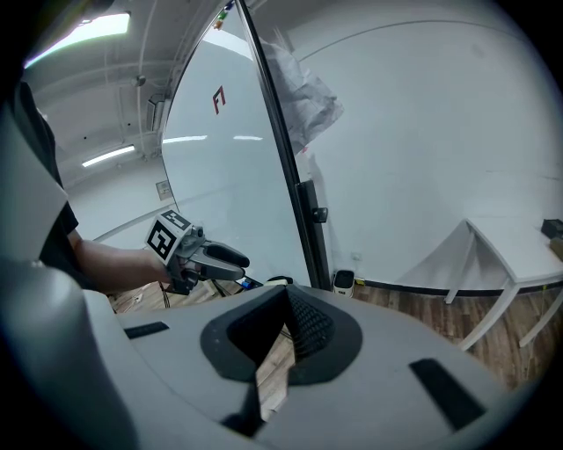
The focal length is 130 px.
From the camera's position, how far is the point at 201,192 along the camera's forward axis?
18.46 inches

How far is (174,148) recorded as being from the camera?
535 mm

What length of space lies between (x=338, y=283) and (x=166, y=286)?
1271mm

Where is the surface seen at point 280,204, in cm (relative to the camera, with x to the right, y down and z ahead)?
(-0.6, -3.5, 24.7)

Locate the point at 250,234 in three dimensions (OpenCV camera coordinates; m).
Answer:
(-0.093, 0.031, 0.361)

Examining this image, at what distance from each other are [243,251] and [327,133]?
38.14 inches

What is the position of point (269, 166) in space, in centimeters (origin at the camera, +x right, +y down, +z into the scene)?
(-2.5, -10.1, 22.4)

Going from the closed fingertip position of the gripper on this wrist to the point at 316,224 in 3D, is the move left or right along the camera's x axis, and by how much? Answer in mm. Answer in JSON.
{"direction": "right", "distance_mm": 59}

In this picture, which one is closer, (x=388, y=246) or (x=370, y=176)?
(x=370, y=176)

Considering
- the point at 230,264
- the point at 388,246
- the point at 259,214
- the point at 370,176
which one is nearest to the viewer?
the point at 230,264

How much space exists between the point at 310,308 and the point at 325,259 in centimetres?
17.9

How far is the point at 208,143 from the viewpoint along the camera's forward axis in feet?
1.036

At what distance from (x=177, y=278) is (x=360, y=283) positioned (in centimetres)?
146.3

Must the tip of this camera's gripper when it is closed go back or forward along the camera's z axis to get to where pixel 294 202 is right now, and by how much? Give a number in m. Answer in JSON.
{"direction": "forward", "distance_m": 0.113}

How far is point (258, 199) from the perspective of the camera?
0.280 meters

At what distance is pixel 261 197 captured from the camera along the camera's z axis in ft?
0.887

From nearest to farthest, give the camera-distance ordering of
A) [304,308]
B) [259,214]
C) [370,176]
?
1. [304,308]
2. [259,214]
3. [370,176]

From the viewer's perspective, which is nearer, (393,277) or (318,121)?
(318,121)

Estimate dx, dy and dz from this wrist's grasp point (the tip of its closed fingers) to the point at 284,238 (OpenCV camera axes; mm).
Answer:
(9, -20, 172)

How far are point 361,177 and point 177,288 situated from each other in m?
1.087

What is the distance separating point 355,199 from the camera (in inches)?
36.23

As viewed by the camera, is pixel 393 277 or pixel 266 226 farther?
pixel 393 277

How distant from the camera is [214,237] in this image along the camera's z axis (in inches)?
22.96

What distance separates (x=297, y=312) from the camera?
0.285ft

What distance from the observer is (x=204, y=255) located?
22.4 centimetres

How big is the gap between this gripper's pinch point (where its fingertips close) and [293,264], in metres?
0.198

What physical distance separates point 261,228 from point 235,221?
115 mm
